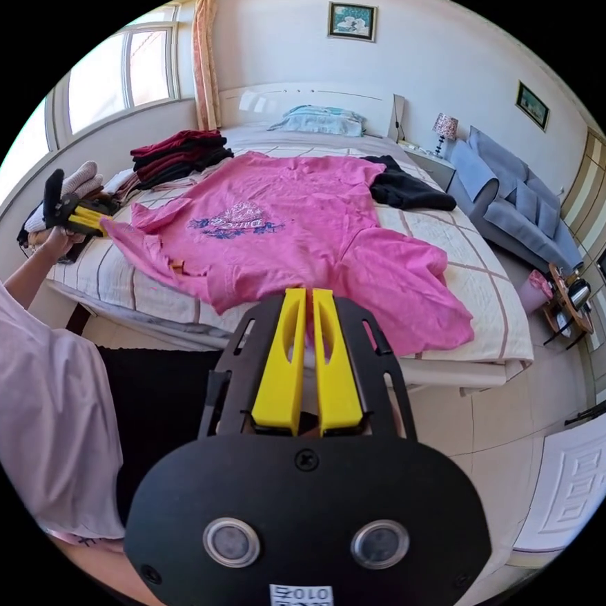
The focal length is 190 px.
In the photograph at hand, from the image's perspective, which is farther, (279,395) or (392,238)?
(392,238)

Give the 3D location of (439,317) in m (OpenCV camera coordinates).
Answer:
(0.197, 0.019, 0.236)

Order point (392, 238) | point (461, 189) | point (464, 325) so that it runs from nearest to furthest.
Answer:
point (464, 325)
point (392, 238)
point (461, 189)

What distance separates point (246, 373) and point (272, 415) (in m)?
0.021

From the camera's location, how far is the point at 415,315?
24.5 cm

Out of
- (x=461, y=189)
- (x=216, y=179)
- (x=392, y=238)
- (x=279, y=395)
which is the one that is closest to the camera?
(x=279, y=395)

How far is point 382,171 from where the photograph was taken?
1.807 feet

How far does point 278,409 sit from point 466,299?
36.4cm

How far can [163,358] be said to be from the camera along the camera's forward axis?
29.0 centimetres

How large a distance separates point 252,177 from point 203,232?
0.312m

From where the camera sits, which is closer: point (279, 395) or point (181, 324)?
point (279, 395)

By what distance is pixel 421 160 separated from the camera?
137.1 centimetres

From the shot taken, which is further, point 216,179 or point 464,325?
point 216,179

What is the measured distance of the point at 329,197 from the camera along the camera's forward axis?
15.43 inches

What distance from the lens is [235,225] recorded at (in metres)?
0.373

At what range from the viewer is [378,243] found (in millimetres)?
315

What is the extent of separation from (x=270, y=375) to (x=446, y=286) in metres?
0.337

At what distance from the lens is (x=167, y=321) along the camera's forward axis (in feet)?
1.126

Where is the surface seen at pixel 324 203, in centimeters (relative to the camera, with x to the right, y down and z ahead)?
(4.4, -21.9, 39.1)

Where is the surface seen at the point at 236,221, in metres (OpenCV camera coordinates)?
(-0.142, -0.174, 0.380)

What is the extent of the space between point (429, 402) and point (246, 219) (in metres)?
1.019

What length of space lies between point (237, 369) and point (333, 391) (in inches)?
1.54

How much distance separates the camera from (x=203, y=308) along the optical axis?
314mm
